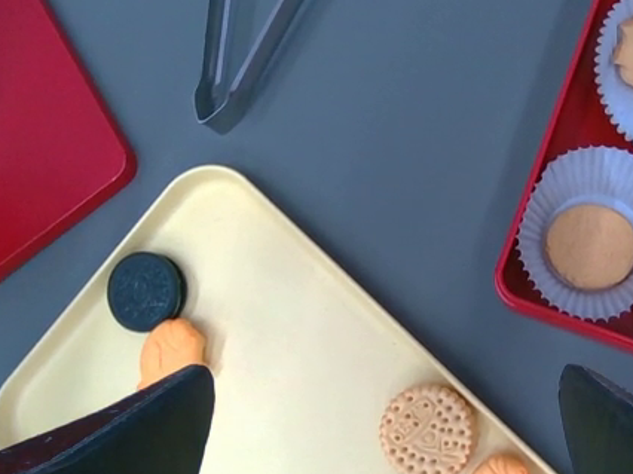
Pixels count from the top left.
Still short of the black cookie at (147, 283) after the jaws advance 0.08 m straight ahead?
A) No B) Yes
B
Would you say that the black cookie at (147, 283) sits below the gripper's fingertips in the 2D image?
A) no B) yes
A
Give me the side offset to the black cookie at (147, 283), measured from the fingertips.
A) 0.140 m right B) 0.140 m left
B
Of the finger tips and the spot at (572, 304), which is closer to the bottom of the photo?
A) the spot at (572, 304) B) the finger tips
B
